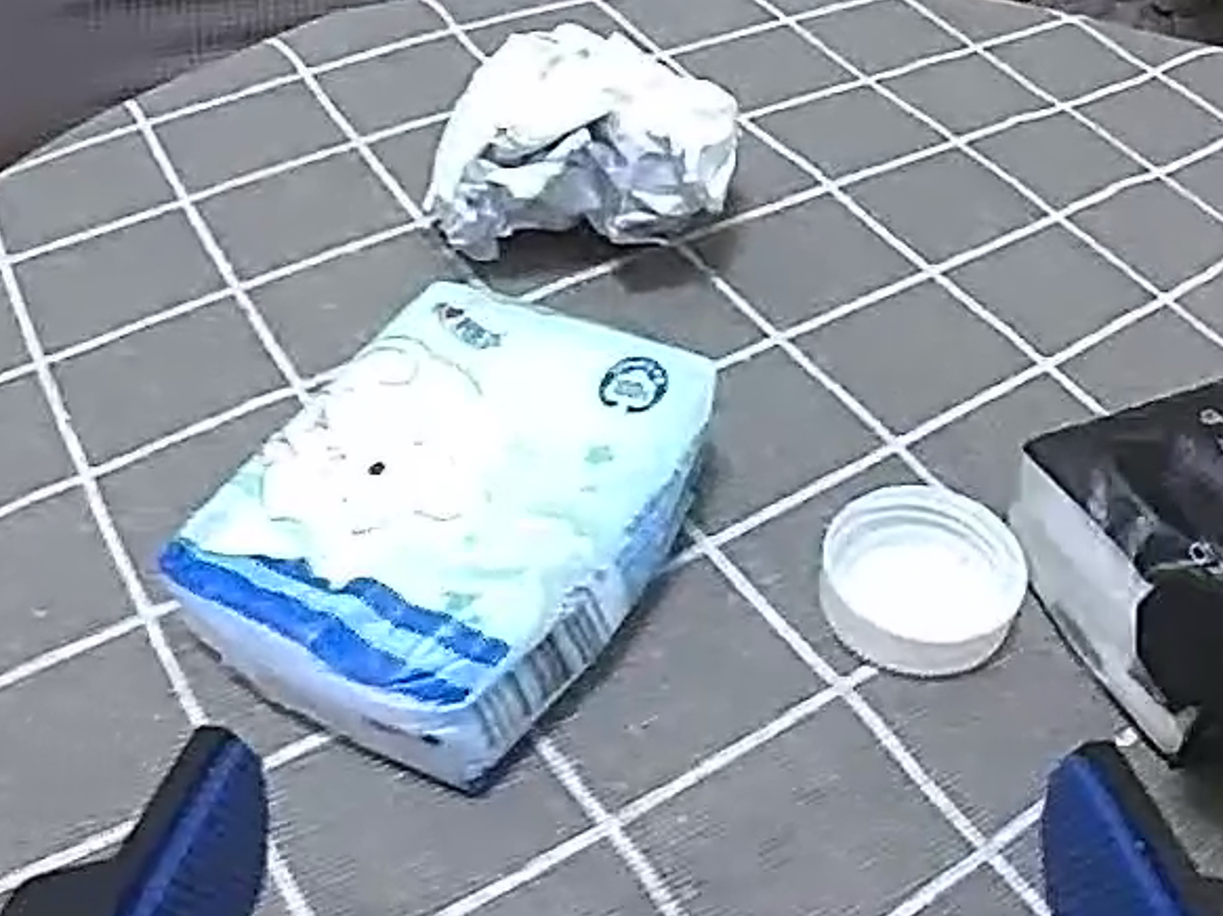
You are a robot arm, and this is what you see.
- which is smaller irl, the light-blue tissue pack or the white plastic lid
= white plastic lid
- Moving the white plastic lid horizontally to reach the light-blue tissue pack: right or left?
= left
